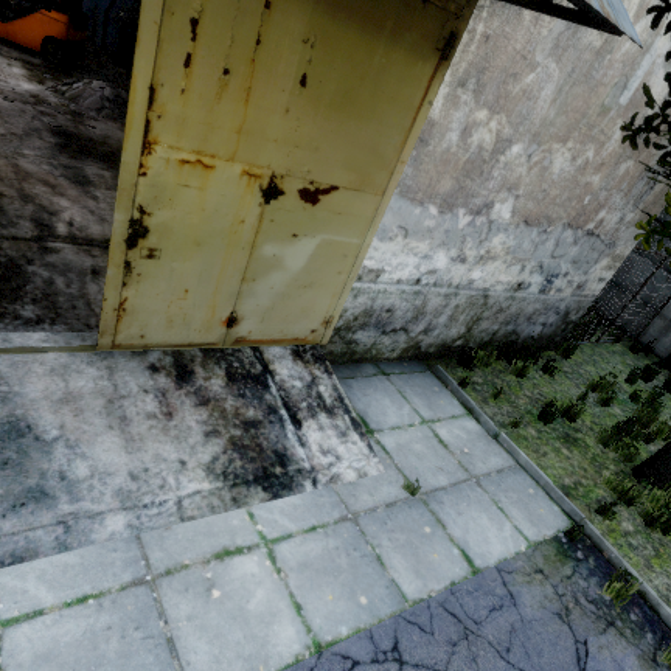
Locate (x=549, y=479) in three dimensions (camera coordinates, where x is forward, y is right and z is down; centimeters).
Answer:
(647, 283, 192)

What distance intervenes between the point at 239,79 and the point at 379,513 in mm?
4183

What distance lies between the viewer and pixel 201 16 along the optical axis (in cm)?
372

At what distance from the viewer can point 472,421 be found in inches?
284

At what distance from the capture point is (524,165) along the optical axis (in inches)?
258

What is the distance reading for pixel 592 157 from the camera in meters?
7.21

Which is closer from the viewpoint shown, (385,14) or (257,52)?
(257,52)

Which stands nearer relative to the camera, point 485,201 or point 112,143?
point 485,201

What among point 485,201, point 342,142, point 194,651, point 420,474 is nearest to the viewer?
point 194,651

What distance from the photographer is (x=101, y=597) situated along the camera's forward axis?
3429mm

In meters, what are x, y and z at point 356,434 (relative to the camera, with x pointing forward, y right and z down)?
(5.82, 0.25, 1.18)

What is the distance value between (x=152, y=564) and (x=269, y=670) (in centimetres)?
119

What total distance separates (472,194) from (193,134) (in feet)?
12.0

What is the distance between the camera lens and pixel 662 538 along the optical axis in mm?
6564

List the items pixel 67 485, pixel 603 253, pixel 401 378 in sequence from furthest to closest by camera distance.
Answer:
pixel 603 253 → pixel 401 378 → pixel 67 485

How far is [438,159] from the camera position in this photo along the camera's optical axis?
5747 mm

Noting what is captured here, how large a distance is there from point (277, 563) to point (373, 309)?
364 cm

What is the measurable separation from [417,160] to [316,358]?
103 inches

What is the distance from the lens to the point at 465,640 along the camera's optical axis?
4.19 metres

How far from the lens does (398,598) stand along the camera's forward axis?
4300 millimetres

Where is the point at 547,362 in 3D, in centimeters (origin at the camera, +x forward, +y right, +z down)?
(952, 405, 55)

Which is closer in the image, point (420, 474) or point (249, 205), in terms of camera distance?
point (249, 205)

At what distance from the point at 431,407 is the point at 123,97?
1003cm
